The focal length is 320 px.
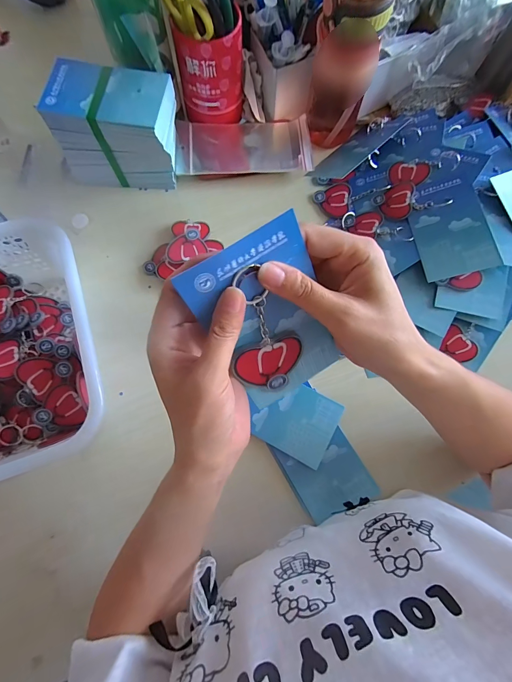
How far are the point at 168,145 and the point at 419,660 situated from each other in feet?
1.71

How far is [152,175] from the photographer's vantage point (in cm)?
44.5

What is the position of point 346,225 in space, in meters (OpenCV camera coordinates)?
(0.126, -0.161, 0.444)

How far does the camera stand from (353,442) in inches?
16.44

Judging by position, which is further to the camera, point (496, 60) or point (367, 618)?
point (496, 60)

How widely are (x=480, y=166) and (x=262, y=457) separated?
1.492 ft

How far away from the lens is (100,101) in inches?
14.55

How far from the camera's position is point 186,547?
0.804 feet

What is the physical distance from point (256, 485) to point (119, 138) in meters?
0.44

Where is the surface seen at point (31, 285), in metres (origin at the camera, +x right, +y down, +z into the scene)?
(-0.290, -0.072, 0.414)

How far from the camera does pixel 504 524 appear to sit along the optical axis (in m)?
0.26

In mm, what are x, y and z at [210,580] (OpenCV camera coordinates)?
(-35, 185, 248)

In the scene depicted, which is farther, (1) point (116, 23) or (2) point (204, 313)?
(1) point (116, 23)

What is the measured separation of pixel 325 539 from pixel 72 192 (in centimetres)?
53.6

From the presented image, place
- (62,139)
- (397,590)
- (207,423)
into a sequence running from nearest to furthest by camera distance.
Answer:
(207,423) < (397,590) < (62,139)

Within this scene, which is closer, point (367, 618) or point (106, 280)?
point (367, 618)

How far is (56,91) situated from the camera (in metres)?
0.37

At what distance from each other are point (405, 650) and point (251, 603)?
0.10m

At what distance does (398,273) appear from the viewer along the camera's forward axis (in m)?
0.41

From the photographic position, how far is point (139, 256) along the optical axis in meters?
0.44

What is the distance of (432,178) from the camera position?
424 millimetres

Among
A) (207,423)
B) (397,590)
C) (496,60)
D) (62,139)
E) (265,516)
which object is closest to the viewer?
(207,423)

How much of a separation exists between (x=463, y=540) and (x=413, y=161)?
0.45m
